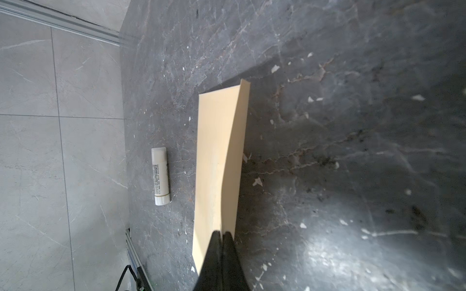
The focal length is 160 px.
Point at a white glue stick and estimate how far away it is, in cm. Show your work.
Location: (159, 152)
Endpoints: (158, 147), (162, 204)
Span in the image = sqrt((162 - 158)^2 + (204 - 147)^2) = 57 px
True span ≈ 9.5 cm
Distance = focal length * true span / span in the image = 160 * 9.5 / 57 = 26.7 cm
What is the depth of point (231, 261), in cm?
7.0
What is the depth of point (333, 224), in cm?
10.5
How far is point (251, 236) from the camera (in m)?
0.158
